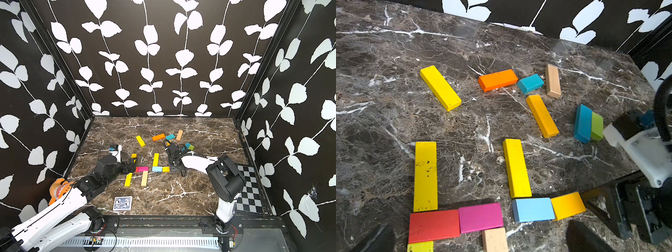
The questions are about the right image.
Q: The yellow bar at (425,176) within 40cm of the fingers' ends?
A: Yes
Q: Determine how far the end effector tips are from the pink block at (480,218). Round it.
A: 15cm
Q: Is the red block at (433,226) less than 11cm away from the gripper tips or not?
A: No
